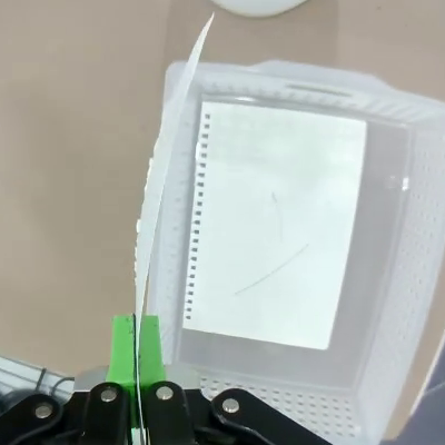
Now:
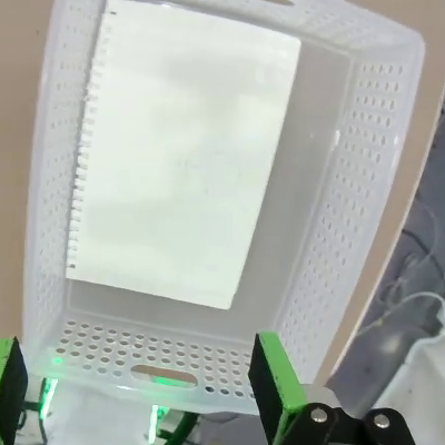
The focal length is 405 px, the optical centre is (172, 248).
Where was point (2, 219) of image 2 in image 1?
[123, 283]
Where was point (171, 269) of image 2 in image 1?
[271, 322]
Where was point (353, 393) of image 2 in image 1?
[443, 440]
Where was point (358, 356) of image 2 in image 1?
out of view
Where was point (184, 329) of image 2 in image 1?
[282, 375]
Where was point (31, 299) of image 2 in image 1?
hidden
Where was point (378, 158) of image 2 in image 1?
[436, 215]
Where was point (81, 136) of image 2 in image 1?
[193, 211]
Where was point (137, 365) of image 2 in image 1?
hidden
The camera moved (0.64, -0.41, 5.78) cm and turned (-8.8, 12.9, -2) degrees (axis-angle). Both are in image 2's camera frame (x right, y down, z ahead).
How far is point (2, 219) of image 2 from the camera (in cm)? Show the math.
Match in image 1: (123, 283)
Lens distortion: too large to triangulate
Depth ≈ 31.3 cm
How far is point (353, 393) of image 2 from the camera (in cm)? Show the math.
Match in image 1: (443, 440)
Lens distortion: too large to triangulate
Depth ≈ 148.7 cm
